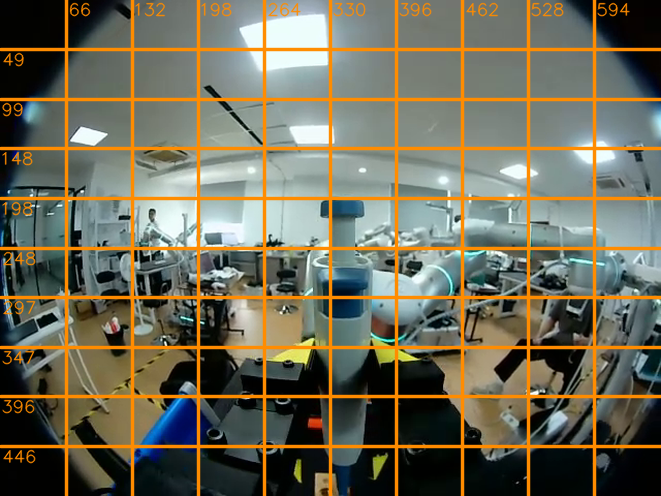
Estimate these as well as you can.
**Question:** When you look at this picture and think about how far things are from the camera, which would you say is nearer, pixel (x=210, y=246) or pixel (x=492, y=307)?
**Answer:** pixel (x=492, y=307)

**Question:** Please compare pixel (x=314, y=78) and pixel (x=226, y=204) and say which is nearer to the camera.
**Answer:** pixel (x=314, y=78)

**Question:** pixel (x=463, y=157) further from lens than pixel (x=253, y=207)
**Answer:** nope

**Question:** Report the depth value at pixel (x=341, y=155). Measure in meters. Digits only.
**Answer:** 3.5

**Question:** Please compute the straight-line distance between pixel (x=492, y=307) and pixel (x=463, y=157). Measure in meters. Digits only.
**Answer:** 2.8

